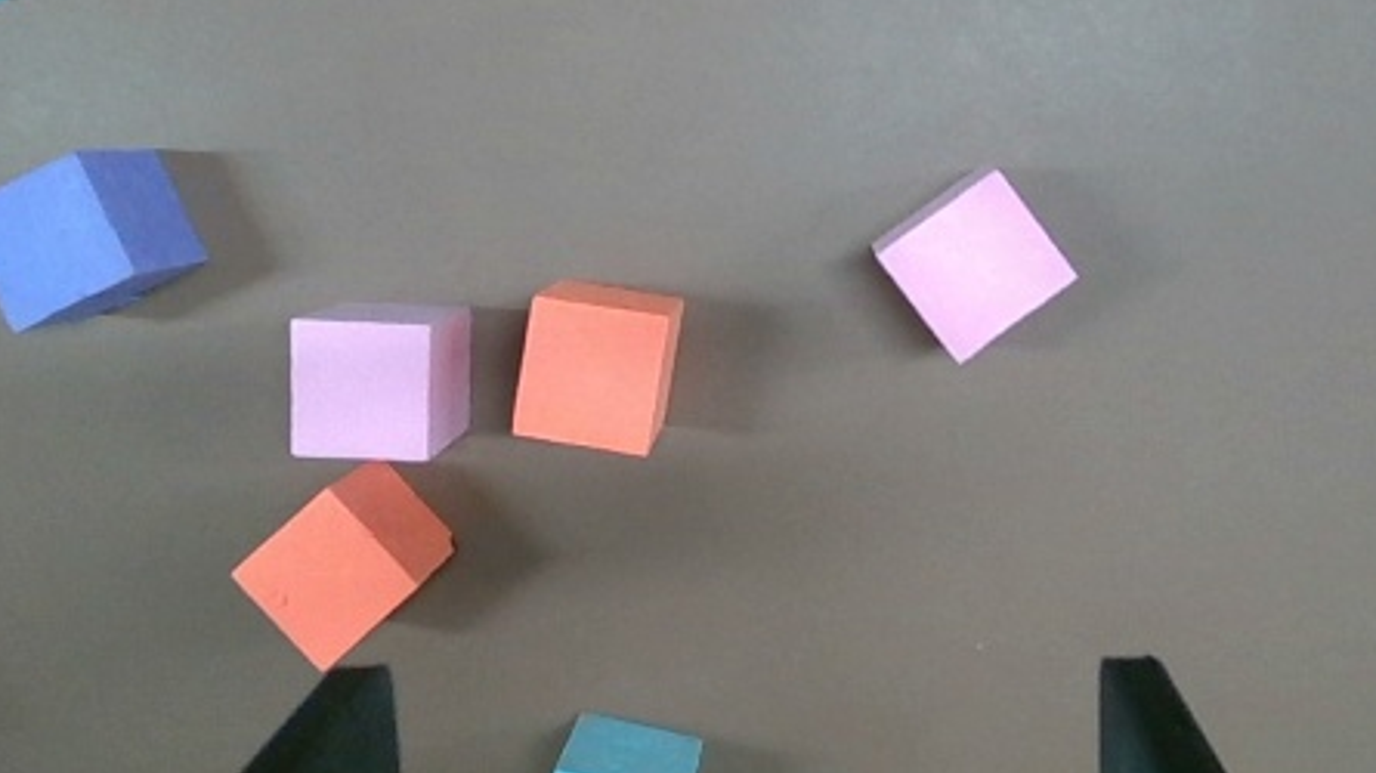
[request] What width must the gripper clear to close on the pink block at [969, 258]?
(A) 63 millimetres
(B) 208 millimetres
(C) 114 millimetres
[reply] A
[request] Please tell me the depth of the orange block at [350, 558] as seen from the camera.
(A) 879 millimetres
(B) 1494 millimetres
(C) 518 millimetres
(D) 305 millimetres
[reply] C
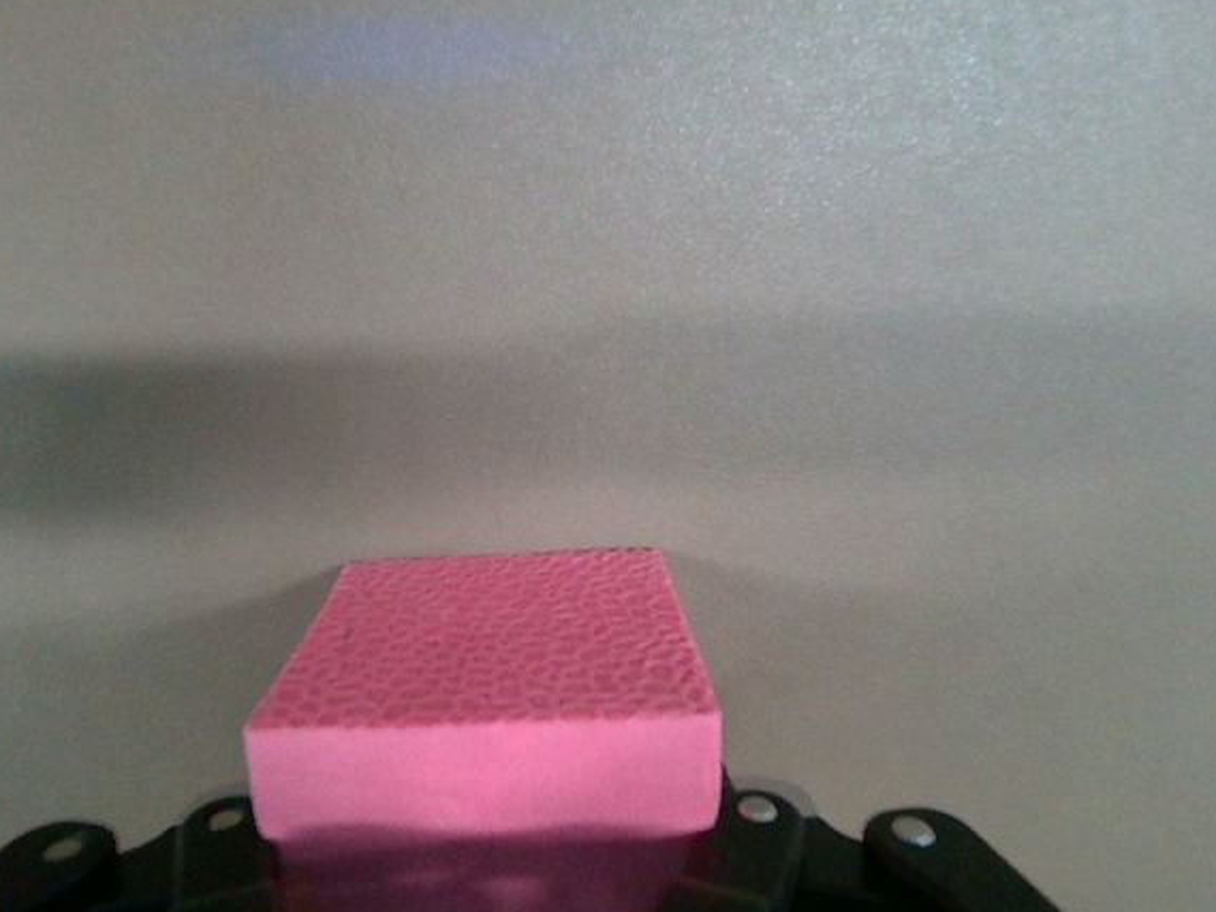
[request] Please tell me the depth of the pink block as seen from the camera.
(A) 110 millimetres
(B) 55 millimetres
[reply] A
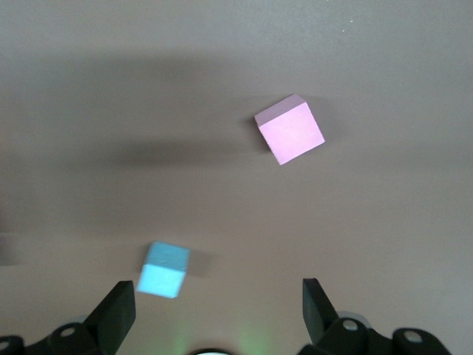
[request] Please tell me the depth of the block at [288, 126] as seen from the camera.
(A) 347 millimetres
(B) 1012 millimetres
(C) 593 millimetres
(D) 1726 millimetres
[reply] A
